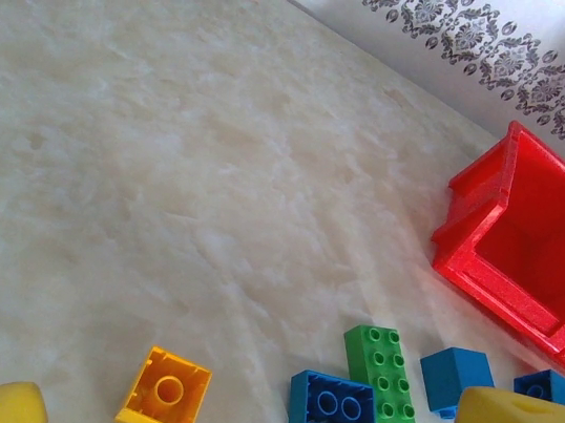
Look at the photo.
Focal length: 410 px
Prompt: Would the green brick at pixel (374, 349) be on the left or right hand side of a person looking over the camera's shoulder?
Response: right

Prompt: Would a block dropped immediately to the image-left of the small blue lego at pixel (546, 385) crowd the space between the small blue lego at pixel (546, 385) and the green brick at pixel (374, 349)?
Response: yes

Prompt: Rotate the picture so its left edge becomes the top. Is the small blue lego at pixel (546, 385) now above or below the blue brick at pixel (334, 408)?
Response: below

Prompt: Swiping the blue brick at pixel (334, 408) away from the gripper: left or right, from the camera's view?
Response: right

